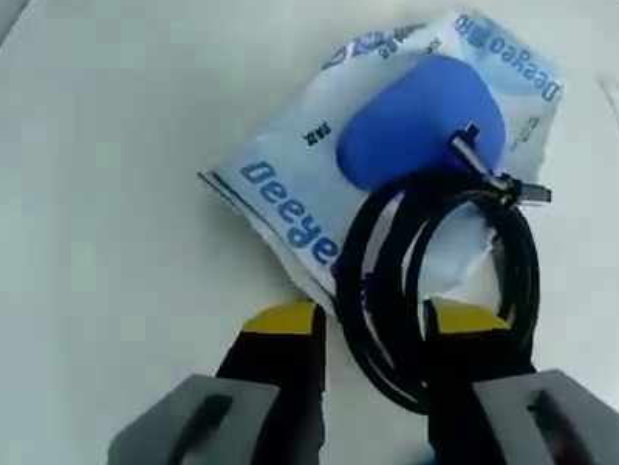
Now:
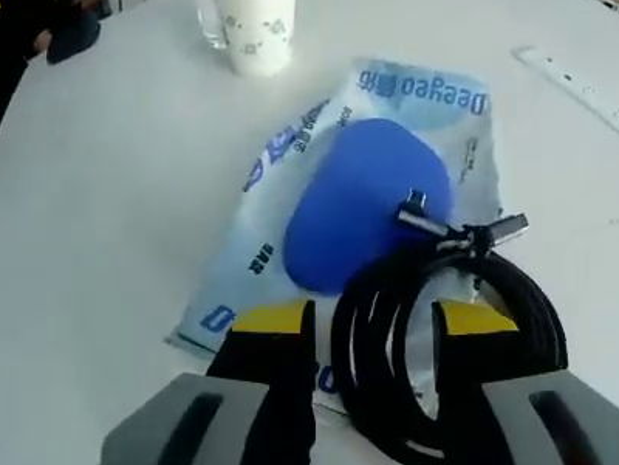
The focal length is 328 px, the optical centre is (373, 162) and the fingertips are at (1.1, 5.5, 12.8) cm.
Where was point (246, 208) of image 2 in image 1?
[319, 85]
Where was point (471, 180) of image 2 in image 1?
[521, 151]
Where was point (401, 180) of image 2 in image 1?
[464, 116]
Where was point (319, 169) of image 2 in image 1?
[396, 82]
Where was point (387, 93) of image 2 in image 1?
[477, 44]
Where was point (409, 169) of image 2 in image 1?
[473, 113]
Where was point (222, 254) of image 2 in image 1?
[281, 118]
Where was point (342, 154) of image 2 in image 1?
[420, 77]
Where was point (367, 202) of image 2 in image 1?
[428, 122]
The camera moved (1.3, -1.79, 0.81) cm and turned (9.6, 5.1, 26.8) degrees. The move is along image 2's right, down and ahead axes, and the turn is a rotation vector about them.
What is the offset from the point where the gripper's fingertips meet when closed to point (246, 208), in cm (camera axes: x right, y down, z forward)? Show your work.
Same point in image 1: (319, 85)
Lens distortion: too large to triangulate
Depth ~ 15.4 cm
Right of the camera ~ -6.3 cm
Down from the camera ~ 2.3 cm
Offset = (right, down, depth) - fingertips = (-6.3, 2.3, 15.4) - (1.1, 5.5, 12.8) = (-7.4, -3.2, 2.6) cm
Between the fingers? no
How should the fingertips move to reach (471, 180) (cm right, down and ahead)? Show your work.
Same point in image 1: (521, 151)
Lens distortion: too large to triangulate
Depth ~ 17.0 cm
Right of the camera = (x - centre x) * depth / focal length = (471 - 373) * 17.0 / 328 = 5.1 cm
Down from the camera = (y - centre y) * depth / focal length = (180 - 162) * 17.0 / 328 = 0.9 cm
Offset = (right, down, depth) - fingertips = (5.1, 0.9, 17.0) - (1.1, 5.5, 12.8) = (4.0, -4.6, 4.2) cm
Between the fingers? no
